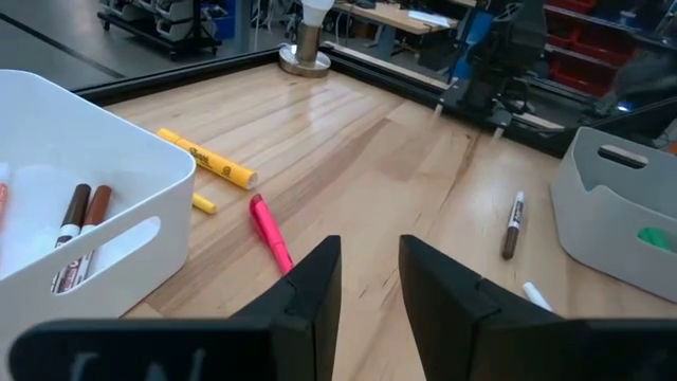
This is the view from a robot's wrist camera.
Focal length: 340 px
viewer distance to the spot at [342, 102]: 55.4 cm
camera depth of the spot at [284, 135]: 42.8 cm
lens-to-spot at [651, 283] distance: 32.1 cm
